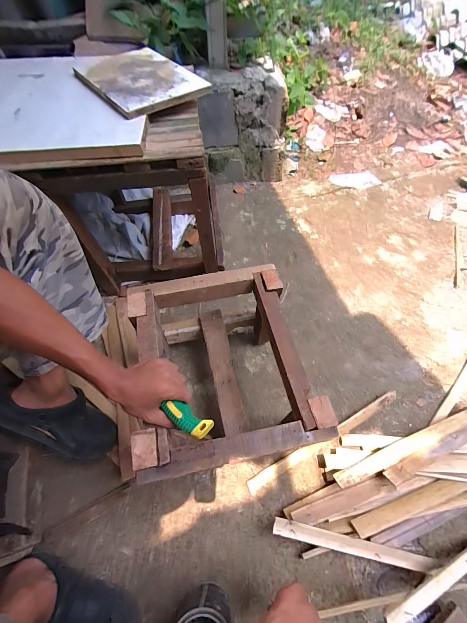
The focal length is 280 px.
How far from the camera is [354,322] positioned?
92.3 cm

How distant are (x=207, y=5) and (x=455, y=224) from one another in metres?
1.244

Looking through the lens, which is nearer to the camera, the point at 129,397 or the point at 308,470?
the point at 129,397

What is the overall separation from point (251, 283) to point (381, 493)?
55.6 centimetres

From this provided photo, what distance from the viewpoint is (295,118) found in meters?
1.555

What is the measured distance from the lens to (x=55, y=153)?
529 millimetres

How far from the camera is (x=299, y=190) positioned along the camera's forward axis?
1.323 metres

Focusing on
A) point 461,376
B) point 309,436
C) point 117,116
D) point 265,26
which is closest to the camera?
point 309,436

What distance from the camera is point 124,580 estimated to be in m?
0.585

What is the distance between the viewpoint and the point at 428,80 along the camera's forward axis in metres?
1.954

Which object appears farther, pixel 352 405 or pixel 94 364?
pixel 352 405

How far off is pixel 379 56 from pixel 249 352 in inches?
94.90

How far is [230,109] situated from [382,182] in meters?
0.789

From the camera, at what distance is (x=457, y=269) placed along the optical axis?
1055 millimetres

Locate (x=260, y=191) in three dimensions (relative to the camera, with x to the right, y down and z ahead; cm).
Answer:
(12.6, -56.2, 131.5)

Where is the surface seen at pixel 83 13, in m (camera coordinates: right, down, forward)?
(-0.508, -1.012, 0.953)

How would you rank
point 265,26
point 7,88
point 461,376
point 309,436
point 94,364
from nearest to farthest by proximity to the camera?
point 94,364 → point 309,436 → point 7,88 → point 461,376 → point 265,26

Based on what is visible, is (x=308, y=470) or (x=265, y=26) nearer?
(x=308, y=470)

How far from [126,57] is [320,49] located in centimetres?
193.0

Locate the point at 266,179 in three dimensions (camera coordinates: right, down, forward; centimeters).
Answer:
(16.1, -63.2, 134.8)

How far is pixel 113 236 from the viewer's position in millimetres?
1008

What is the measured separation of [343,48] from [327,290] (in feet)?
6.799

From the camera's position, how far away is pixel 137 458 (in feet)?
1.467
